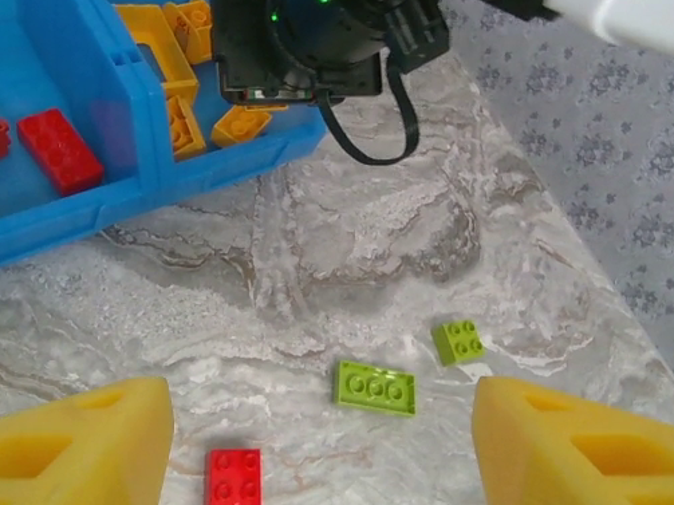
On a mirror-reversed display of this view, which side of the red block @ <60, 150> would the smaller green brick @ <458, 342> show up on, right or left? Answer in JSON.
Answer: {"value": "left"}
Which of the red block @ <60, 150> or the lime green brick @ <375, 386> would a right-to-left scan of the image pass over second? Answer in JSON.
Answer: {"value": "the red block"}
Which is safer from a crop that removes the bottom part of the photo, the lime green brick @ <375, 386> or the red block @ <60, 150>? Answer in JSON.
Answer: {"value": "the red block"}
Turn the image a quarter turn anticlockwise: which of the smaller green brick @ <458, 342> or the red block @ <60, 150> is then nearer the left-hand edge? Answer in JSON.
Answer: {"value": "the red block"}
If the arm adds an item to the left end of the row formed by the smaller green brick @ <458, 342> and the red brick @ <233, 489>, which one does it go next to, the red brick @ <233, 489> or the smaller green brick @ <458, 342>? Answer in JSON.
Answer: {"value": "the red brick"}
For the shortest reach from an image edge to the red brick @ <233, 489>, should the arm enter from the left or right edge? Answer in JSON.
Answer: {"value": "left"}
